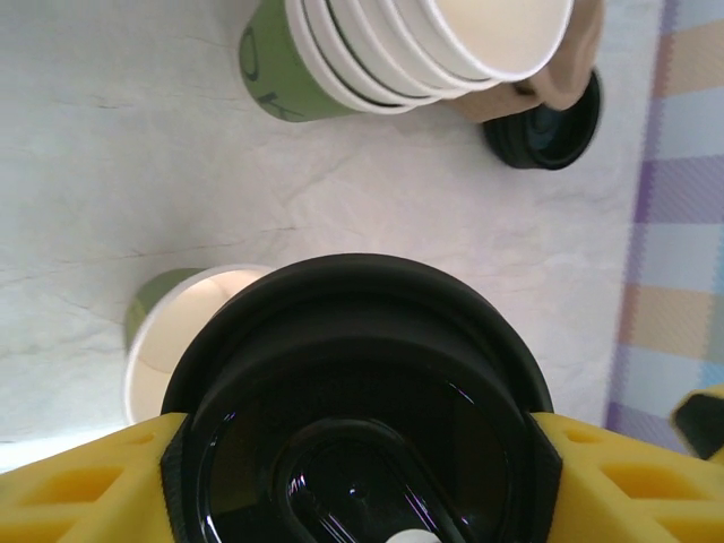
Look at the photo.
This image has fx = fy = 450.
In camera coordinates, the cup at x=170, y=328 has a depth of 26.4 centimetres.
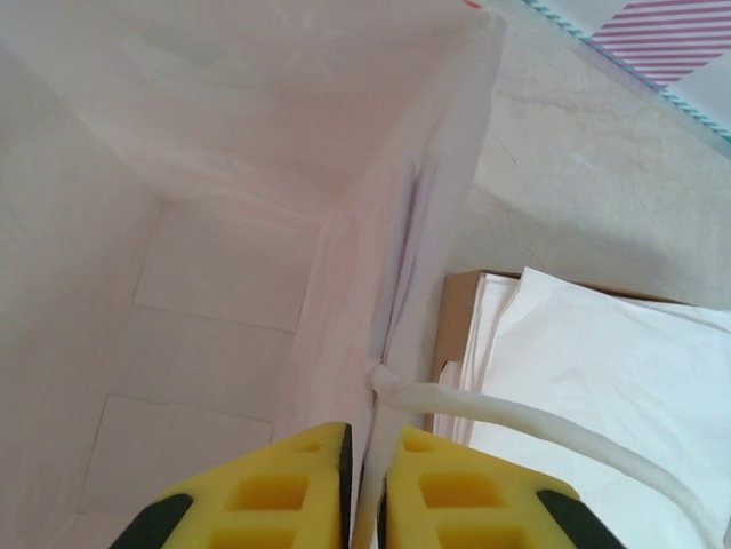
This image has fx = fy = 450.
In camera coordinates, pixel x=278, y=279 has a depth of 30.7 centimetres.
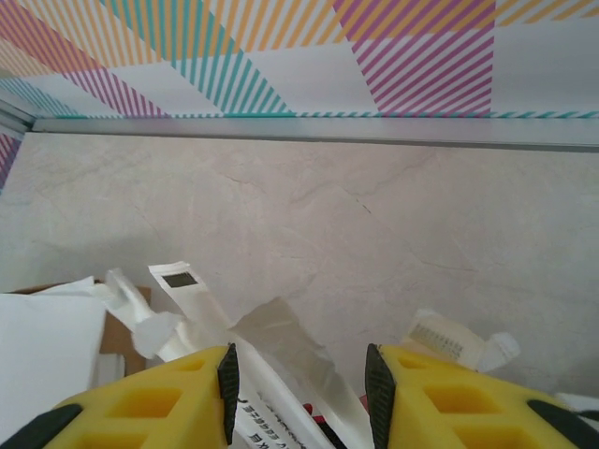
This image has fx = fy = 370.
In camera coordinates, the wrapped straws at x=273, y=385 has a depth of 12.0 centimetres.
